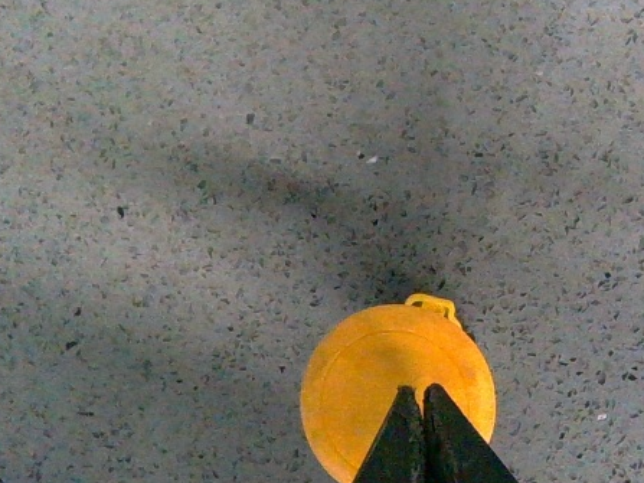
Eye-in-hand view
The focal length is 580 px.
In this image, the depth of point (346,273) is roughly 0.179 m.
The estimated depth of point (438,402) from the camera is 0.089 m.
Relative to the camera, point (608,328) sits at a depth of 0.160 m.
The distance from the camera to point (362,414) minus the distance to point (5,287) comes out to -0.102 m.
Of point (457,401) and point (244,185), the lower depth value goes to point (457,401).
